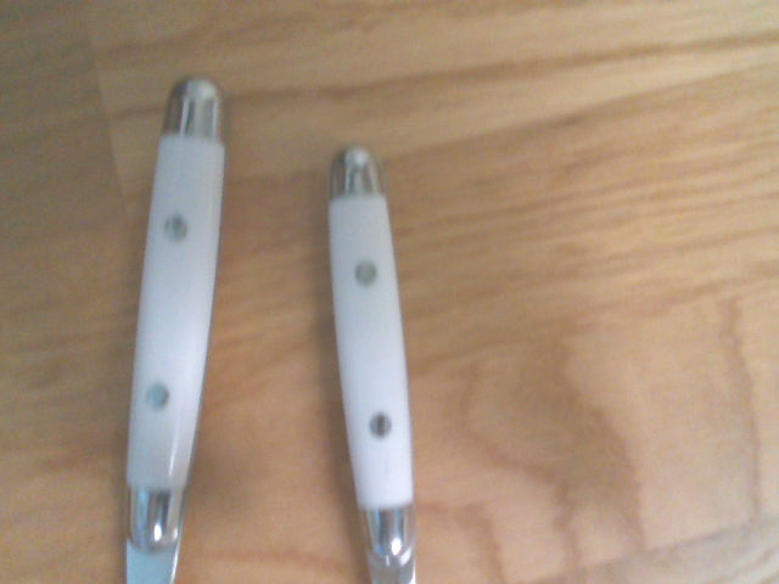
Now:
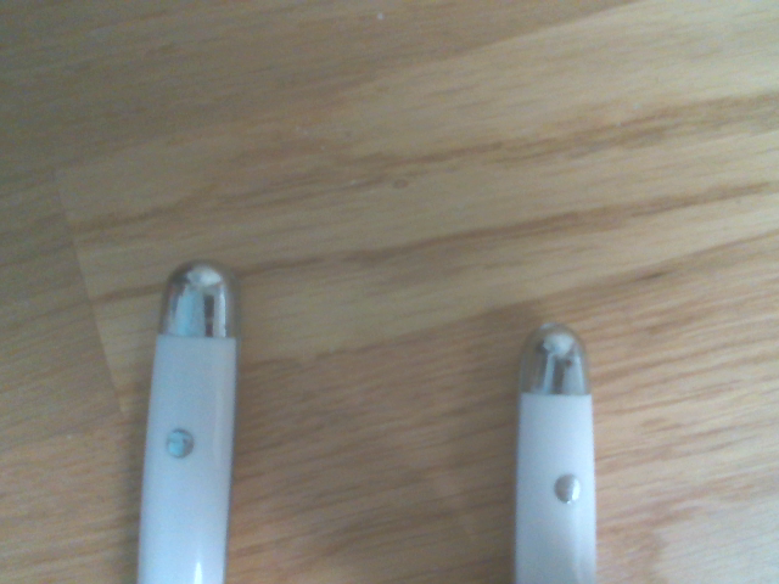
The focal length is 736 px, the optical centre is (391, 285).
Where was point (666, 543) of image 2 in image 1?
[572, 350]
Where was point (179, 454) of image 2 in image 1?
[175, 237]
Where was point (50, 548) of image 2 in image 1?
[60, 331]
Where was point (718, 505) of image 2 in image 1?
[616, 321]
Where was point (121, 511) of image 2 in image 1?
[121, 303]
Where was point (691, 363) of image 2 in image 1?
[599, 203]
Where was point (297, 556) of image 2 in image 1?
[267, 348]
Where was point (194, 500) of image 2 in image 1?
[183, 279]
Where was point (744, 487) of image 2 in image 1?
[638, 307]
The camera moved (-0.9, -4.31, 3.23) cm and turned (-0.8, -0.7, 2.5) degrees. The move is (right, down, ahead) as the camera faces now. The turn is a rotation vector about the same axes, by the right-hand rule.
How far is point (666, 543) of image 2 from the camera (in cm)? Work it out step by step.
In image 1: (572, 350)
Lens distortion: small
Without the rotation = (572, 350) rotated by (0.8, 0.7, -2.5) degrees = (584, 332)
Shift in y = 332 − 543 = -211 px
Pixels from centre = 332 − 285 = 47 px
Depth = (focal length × move down − pixels from centre × move ahead) ÷ shift = (736 × (-4.31) − 47 × 3.23) ÷ (-211) = (-3172.16 − 151.81) ÷ (-211) = -3323.97 ÷ (-211) = 15.8 cm
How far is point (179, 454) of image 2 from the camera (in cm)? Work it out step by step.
In image 1: (175, 237)
Lens distortion: small
Without the rotation = (175, 237) rotated by (0.8, 0.7, -2.5) degrees = (182, 236)
Shift in y = 236 − 454 = -218 px
Pixels from centre = 236 − 285 = -49 px
Depth = (focal length × move down − pixels from centre × move ahead) ÷ shift = (736 × (-4.31) − (-49) × 3.23) ÷ (-218) = (-3172.16 − (-158.27)) ÷ (-218) = -3013.89 ÷ (-218) = 13.8 cm
